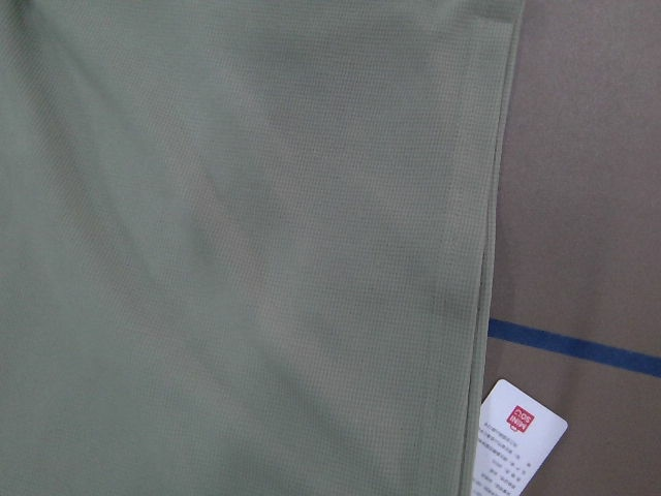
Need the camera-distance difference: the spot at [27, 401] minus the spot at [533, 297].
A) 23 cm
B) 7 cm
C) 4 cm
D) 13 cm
C
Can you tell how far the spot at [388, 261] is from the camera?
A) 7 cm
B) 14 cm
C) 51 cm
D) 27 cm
D
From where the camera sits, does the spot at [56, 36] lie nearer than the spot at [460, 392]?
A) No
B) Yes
A
